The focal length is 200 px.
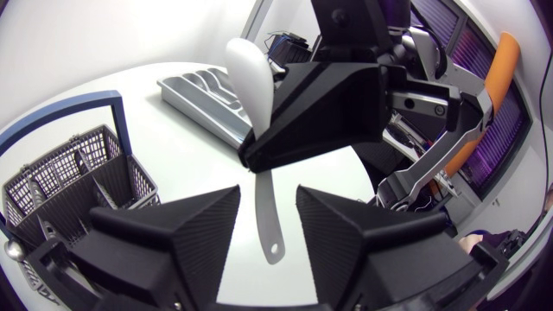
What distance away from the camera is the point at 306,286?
270 mm

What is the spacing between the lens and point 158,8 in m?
0.528

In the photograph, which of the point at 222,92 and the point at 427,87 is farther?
the point at 222,92

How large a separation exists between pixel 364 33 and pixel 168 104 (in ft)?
1.763

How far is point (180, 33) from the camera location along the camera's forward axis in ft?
2.387

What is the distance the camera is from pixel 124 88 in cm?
47.3

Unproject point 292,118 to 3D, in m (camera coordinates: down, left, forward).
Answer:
(-0.010, -0.011, 0.085)

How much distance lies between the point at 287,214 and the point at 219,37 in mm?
1043

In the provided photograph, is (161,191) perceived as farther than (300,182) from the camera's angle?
No

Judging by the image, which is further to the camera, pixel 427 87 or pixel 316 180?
pixel 316 180

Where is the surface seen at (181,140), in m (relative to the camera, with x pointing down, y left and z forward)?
(-0.002, 0.202, 0.426)

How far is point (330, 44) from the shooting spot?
13.2 cm

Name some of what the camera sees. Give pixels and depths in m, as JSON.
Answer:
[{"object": "white spoon", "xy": [246, 73], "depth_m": 0.081}]

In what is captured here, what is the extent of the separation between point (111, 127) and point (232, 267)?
400mm

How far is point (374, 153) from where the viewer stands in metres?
1.976

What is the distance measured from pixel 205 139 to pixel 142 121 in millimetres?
172

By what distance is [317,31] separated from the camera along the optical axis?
6.025ft

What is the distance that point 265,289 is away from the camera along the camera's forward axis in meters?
0.246
